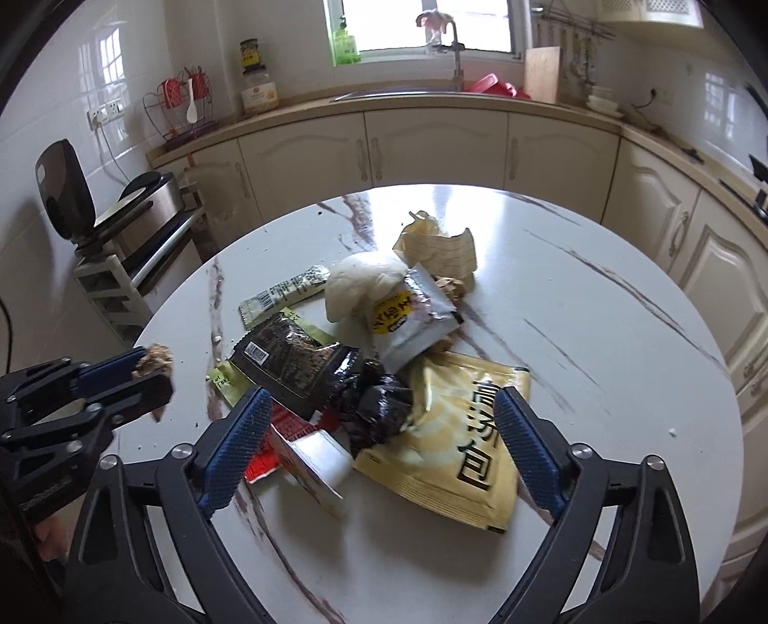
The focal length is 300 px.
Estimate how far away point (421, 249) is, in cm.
21.1
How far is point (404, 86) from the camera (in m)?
1.045
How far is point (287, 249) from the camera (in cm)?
28.6
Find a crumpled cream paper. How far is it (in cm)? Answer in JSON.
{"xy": [439, 247], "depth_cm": 21.0}
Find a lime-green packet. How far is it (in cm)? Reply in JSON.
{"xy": [226, 384], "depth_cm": 17.0}
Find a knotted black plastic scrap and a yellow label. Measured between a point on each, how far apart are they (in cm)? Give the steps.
Knotted black plastic scrap: at (379, 403), depth: about 12.4 cm
Yellow label: at (393, 313), depth: about 17.6 cm
Difference in the image plane: about 4.0 cm
Depth difference = 17.6 - 12.4 = 5.2 cm
Distance = sqrt(difference in the image plane^2 + depth difference^2) = sqrt(4.0^2 + 5.2^2) = 6.6 cm
